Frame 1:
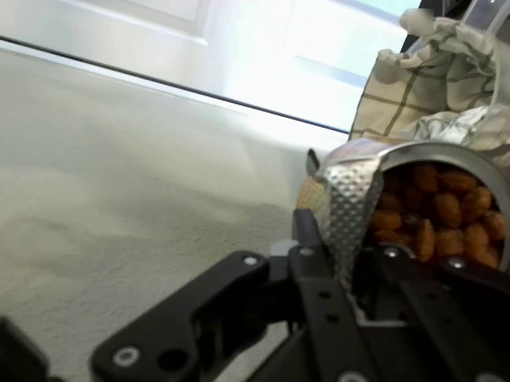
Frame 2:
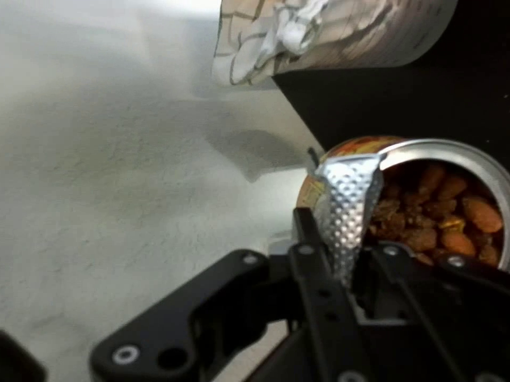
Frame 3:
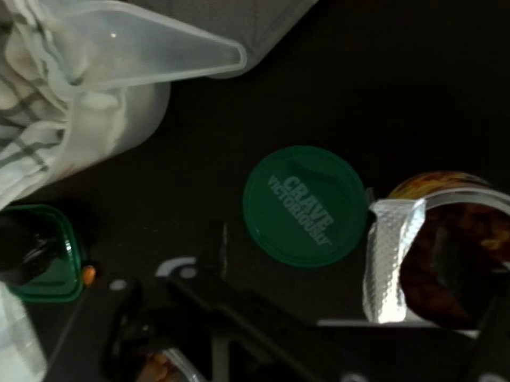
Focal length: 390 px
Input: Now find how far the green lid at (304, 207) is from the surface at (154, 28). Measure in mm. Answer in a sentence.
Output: The 3D distance between the surface at (154, 28) and the green lid at (304, 207) comes to 149 millimetres.
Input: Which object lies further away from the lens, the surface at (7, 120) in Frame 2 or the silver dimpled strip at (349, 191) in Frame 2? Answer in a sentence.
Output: In terms of distance to the camera, between the surface at (7, 120) in Frame 2 and the silver dimpled strip at (349, 191) in Frame 2 the larger belongs to the surface at (7, 120) in Frame 2.
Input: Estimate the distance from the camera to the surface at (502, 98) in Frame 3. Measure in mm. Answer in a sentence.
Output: Relative to the camera, the surface at (502, 98) in Frame 3 sits at a depth of 231 millimetres.
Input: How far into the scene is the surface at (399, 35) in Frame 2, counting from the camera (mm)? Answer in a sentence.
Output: Measured from the camera, the surface at (399, 35) in Frame 2 is 275 millimetres away.
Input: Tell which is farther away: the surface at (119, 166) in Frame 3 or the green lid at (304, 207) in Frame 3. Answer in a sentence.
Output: Of the surface at (119, 166) in Frame 3 and the green lid at (304, 207) in Frame 3, the camera is farther from the surface at (119, 166) in Frame 3.
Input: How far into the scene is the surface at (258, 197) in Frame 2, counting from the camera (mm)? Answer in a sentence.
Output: The distance between the lens and the surface at (258, 197) in Frame 2 is 377 millimetres.
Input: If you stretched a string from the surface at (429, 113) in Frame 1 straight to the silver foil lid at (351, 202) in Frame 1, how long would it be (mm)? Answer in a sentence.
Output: The actual distance between the surface at (429, 113) in Frame 1 and the silver foil lid at (351, 202) in Frame 1 is close to 258 millimetres.
